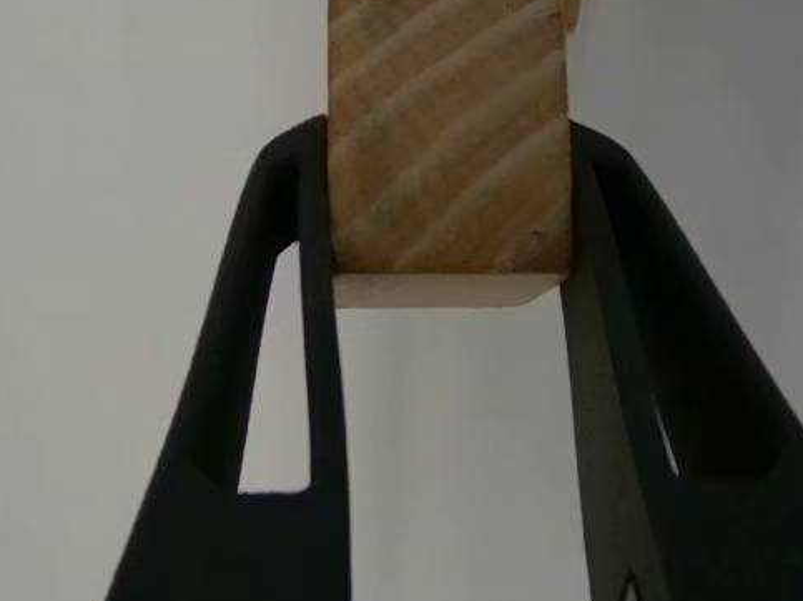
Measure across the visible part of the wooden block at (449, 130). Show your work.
Real size: about 2.5 cm
Endpoints: (326, 130), (567, 130)
Apparent size = 567 - 326 = 241 px
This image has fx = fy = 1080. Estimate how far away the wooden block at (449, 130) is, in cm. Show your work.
Distance from the camera = focal length * real size / apparent size = 1080 * 2.5 / 241 = 11.2 cm
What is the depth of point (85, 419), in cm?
26.0
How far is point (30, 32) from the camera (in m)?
0.21
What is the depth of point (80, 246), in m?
0.24
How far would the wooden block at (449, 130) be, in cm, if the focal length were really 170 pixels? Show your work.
Distance from the camera = focal length * real size / apparent size = 170 * 2.5 / 241 = 1.8 cm
